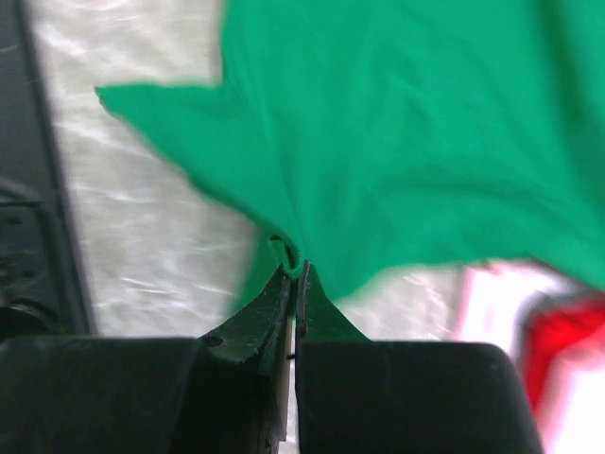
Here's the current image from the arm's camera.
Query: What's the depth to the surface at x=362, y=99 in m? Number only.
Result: 0.257
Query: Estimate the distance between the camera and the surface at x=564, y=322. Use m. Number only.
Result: 0.341
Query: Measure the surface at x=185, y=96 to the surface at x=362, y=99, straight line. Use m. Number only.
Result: 0.119
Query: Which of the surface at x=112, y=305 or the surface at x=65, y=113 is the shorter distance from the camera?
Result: surface at x=65, y=113
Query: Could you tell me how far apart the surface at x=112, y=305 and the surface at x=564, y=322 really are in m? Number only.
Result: 0.397
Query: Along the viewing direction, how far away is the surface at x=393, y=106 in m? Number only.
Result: 0.264
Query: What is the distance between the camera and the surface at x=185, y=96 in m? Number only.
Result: 0.241
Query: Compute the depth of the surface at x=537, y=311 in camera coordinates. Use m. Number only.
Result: 0.358
